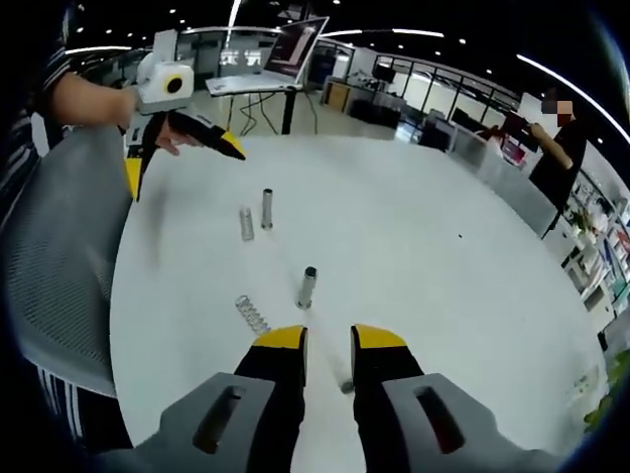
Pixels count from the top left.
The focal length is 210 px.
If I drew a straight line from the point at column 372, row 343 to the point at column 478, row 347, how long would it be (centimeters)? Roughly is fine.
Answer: I get 25 cm.
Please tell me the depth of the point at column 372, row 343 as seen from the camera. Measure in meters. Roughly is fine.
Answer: Looks like 0.08 m.
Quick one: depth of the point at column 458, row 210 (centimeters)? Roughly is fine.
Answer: Depth: 46 cm.
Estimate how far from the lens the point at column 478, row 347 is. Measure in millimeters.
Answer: Looks like 196 mm.
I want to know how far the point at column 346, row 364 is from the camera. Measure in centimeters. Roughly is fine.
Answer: Somewhere near 18 cm.
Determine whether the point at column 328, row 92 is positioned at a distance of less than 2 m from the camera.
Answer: No
